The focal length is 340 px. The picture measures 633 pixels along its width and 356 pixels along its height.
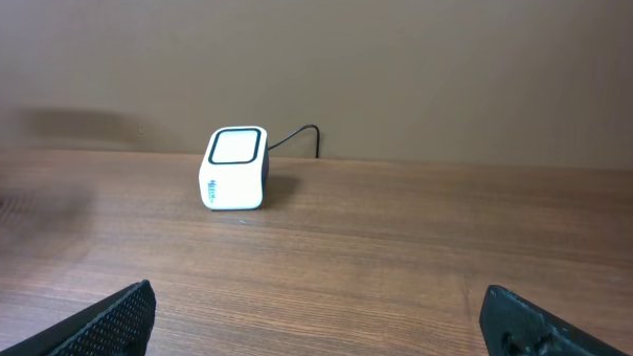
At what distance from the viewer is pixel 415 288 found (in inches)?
13.51

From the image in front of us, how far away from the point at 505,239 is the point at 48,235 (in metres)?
0.59

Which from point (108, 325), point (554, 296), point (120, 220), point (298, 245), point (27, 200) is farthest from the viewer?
point (27, 200)

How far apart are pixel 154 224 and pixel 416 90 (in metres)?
0.45

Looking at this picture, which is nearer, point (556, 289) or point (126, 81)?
point (556, 289)

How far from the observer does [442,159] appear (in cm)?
61.0

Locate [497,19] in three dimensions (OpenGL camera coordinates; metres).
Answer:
(0.267, 0.234, -0.493)

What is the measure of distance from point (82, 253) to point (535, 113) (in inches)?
27.05

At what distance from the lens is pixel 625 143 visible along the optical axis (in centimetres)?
53.9

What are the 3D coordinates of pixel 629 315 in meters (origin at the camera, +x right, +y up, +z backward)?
(0.282, -0.124, -0.303)

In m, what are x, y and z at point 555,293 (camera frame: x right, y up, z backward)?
(0.233, -0.113, -0.328)

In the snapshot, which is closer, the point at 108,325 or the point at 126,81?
the point at 108,325

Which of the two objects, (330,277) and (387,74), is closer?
(330,277)

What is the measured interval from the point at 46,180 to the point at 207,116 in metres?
0.31

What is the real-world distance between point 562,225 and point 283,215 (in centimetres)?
36.2

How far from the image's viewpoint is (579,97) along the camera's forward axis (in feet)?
1.71

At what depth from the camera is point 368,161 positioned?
625 mm

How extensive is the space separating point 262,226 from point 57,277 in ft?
0.78

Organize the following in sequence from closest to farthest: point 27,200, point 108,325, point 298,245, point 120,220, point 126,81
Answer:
point 108,325 < point 298,245 < point 120,220 < point 27,200 < point 126,81

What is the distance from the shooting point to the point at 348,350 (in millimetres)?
284

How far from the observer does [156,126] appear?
692mm

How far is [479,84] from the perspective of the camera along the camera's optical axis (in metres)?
0.54

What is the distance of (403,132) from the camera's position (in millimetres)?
600
